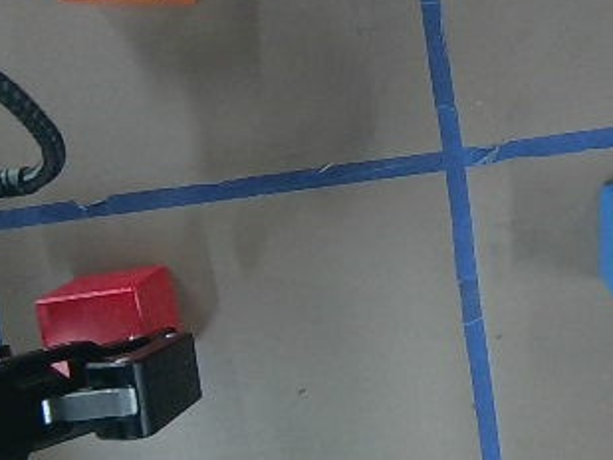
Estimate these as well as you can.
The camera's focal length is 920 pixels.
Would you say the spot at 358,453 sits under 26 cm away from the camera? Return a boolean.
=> false
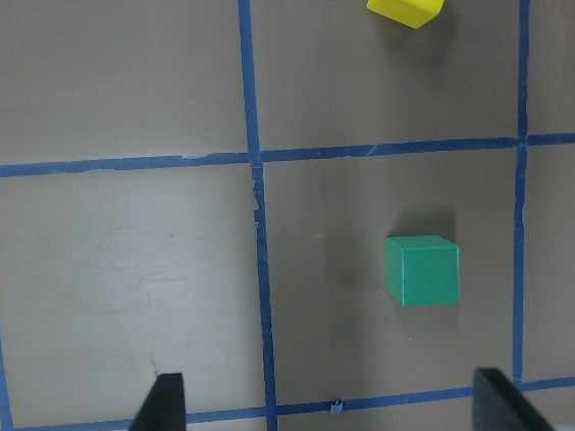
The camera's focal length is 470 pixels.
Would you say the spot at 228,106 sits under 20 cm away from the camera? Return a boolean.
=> false
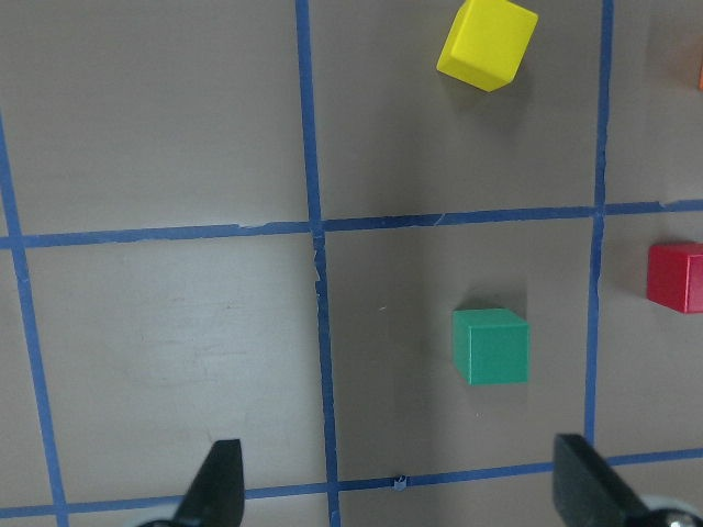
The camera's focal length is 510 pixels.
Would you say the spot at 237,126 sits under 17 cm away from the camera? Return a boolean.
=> false
